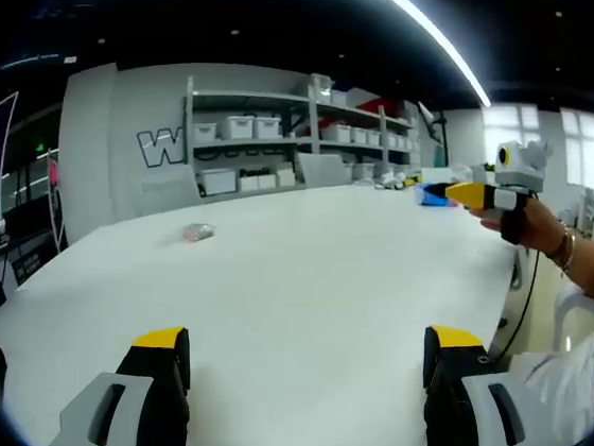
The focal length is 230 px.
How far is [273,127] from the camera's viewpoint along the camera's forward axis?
2.437 m

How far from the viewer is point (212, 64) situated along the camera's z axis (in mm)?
2443

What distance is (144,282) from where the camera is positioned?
0.761 ft

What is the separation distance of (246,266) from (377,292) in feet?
0.529

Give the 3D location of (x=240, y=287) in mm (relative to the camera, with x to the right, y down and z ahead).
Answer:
(-59, 65, 219)

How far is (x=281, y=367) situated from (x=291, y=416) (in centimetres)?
3.6

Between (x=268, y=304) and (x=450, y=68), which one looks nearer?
(x=268, y=304)

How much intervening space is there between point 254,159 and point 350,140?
4.584ft

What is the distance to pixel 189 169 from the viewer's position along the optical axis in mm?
1376

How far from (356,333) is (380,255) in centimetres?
15.5

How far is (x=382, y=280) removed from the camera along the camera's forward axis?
0.676 feet

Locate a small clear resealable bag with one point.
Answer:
[197,233]

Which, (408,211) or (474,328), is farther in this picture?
(408,211)

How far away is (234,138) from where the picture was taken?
86.21 inches

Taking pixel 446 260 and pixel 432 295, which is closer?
pixel 432 295

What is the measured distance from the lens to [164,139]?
2317mm

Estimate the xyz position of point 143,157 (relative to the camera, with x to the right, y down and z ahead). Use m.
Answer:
(-1.864, -0.810, 2.186)

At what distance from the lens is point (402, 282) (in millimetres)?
196

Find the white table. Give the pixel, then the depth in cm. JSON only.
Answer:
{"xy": [312, 264], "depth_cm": 26.2}

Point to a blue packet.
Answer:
[432,199]
